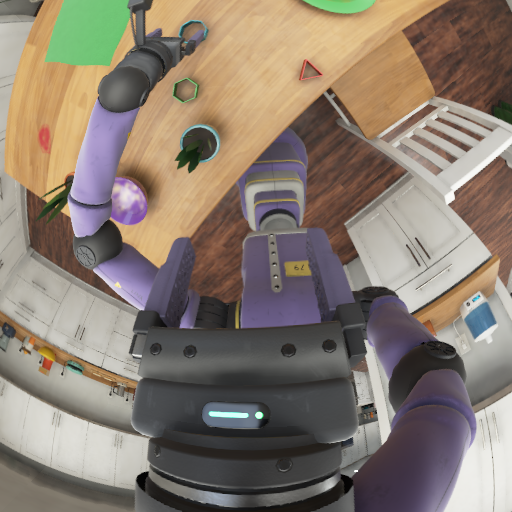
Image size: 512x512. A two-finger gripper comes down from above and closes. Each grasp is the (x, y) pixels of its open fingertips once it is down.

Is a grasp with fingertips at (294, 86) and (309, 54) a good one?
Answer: Yes

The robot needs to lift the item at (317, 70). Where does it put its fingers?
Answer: [[303, 89], [309, 52]]

